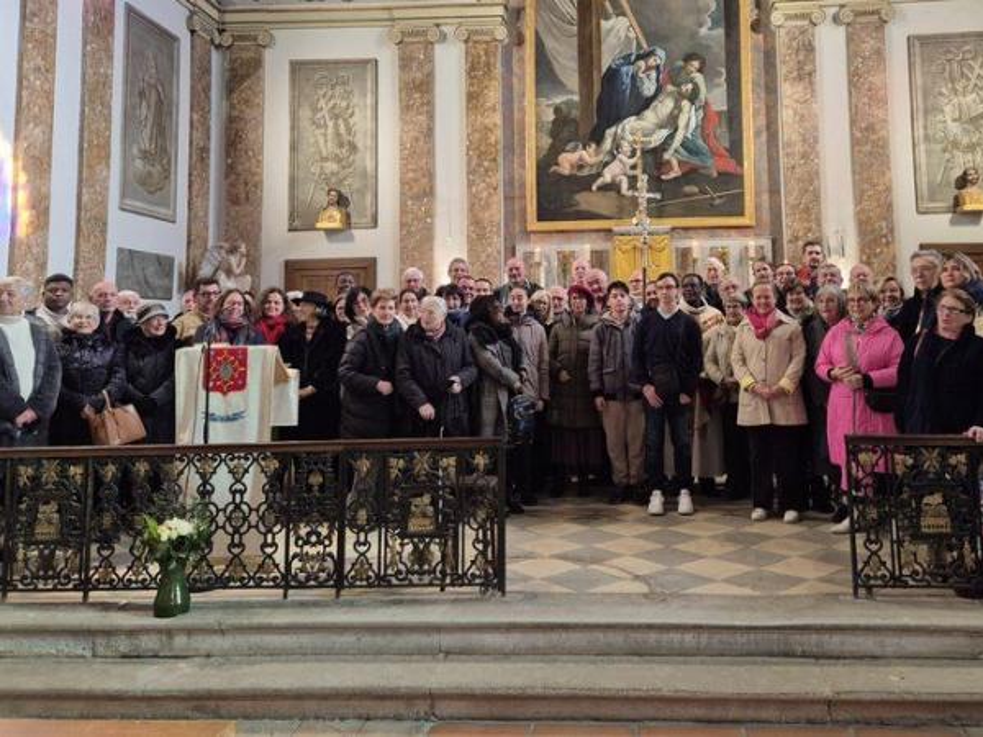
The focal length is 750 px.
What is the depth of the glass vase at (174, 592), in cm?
356.6
